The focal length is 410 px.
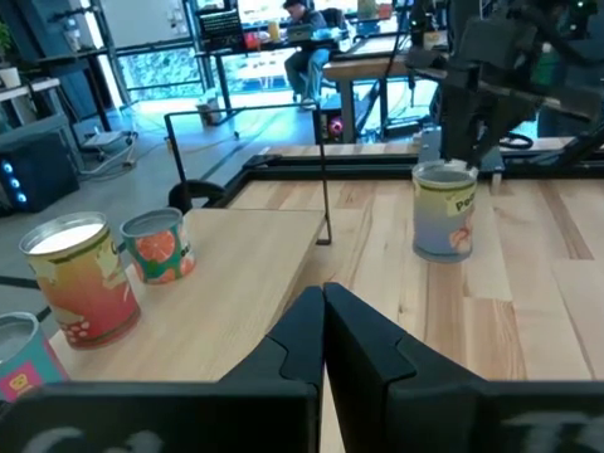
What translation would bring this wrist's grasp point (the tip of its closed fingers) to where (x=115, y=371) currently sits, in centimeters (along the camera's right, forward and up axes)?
(-15.6, 21.1, -9.8)

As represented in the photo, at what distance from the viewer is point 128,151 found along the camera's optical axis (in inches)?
145.04

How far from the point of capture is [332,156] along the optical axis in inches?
30.76

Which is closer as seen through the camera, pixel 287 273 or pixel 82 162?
pixel 287 273

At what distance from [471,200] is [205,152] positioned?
3263mm

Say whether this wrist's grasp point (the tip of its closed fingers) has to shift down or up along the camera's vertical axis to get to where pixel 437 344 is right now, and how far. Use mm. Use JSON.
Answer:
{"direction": "down", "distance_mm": 85}

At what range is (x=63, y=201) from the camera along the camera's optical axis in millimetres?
3029

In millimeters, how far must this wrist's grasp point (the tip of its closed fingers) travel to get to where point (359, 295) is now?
339

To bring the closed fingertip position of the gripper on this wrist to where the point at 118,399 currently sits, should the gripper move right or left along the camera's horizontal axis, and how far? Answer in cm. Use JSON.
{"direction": "left", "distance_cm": 2.0}

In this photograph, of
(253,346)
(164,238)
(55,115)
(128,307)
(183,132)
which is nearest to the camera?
(253,346)

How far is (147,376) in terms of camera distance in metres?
0.313

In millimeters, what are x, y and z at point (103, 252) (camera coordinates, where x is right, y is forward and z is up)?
(-164, 328, -21)

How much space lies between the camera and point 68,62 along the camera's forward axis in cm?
359.7

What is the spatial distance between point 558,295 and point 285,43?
11.701 ft

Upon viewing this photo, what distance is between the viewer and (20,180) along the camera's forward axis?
2805 mm

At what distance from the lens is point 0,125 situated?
3.229 m

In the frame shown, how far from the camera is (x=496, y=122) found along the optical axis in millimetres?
400

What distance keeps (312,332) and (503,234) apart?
49.7 cm

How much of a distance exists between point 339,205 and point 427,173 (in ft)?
0.622

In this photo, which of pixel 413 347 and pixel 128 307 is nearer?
pixel 413 347

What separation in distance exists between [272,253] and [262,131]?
334.8 cm

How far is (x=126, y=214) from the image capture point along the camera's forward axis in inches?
105.10

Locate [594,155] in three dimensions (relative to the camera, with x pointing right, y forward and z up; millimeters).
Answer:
(444, 639, 108)

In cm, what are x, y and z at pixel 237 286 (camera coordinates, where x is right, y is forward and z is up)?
(-6.6, 40.5, -6.0)

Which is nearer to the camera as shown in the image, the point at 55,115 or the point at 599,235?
the point at 599,235

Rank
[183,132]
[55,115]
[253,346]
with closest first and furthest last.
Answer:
[253,346] → [55,115] → [183,132]

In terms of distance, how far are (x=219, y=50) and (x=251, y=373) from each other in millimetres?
4122
